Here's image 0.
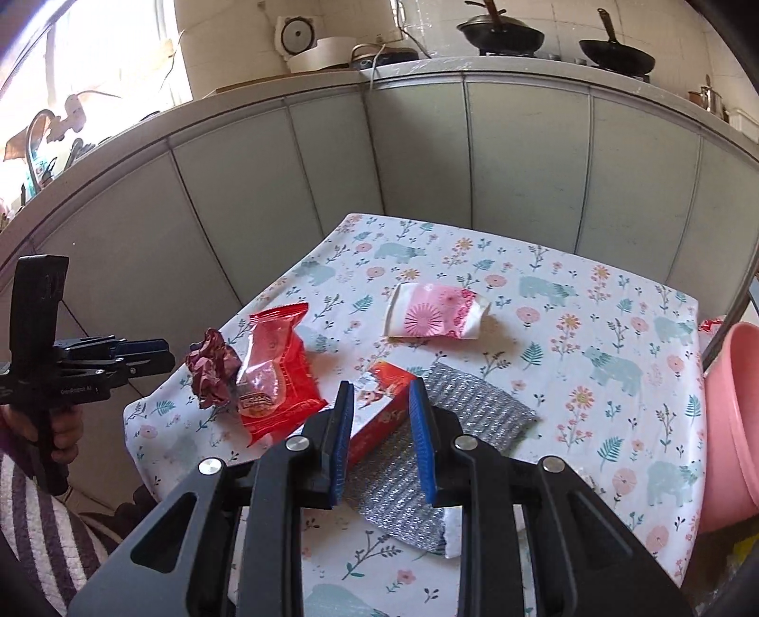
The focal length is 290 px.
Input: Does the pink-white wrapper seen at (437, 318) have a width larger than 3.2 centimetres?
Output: Yep.
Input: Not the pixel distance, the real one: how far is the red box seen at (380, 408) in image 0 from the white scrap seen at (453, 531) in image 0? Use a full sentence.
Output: The white scrap seen at (453, 531) in image 0 lies at a distance from the red box seen at (380, 408) in image 0 of about 9.1 centimetres.
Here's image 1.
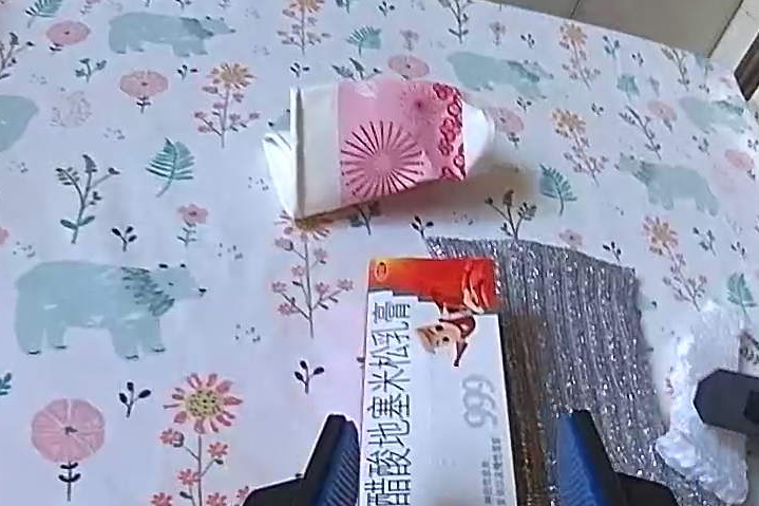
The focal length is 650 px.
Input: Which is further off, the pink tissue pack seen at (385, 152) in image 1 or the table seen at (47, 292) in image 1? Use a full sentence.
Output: Of the pink tissue pack seen at (385, 152) in image 1 and the table seen at (47, 292) in image 1, the more distant from the viewpoint is the pink tissue pack.
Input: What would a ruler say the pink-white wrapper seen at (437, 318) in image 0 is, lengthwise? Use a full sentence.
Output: In real life, the pink-white wrapper seen at (437, 318) in image 0 is about 8.4 centimetres long.
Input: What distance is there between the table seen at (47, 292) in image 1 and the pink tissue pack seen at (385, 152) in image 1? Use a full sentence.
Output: The distance from the table seen at (47, 292) in image 1 to the pink tissue pack seen at (385, 152) in image 1 is 13.5 centimetres.
